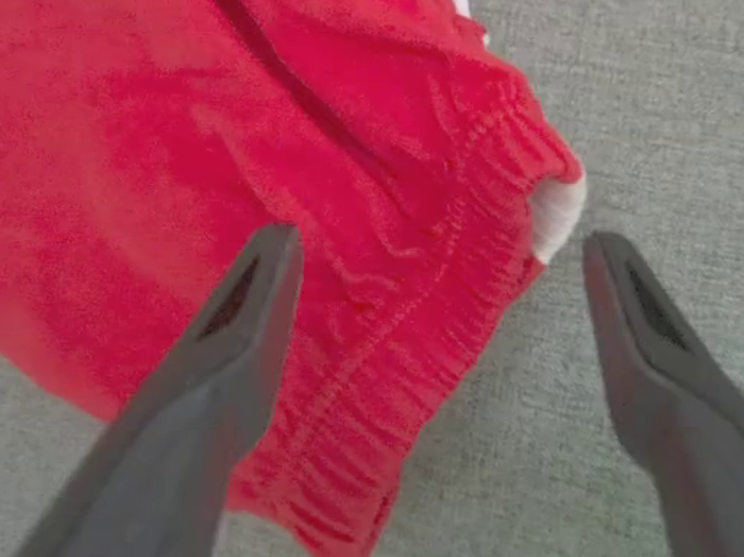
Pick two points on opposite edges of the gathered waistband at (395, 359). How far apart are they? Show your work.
Physical size ≈ 8.3 cm
Endpoints: (292, 531), (541, 117)
Apparent size = sqrt((541 - 292)^2 + (531 - 117)^2) = 483 px
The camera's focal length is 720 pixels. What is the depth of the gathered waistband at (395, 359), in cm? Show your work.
Distance from the camera = focal length * physical size / apparent size = 720 * 8.3 / 483 = 12.4 cm
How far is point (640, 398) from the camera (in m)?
0.082
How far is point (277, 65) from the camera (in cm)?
14.0
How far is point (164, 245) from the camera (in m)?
0.139
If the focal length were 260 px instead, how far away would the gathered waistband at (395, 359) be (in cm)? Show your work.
Distance from the camera = focal length * physical size / apparent size = 260 * 8.3 / 483 = 4.5 cm
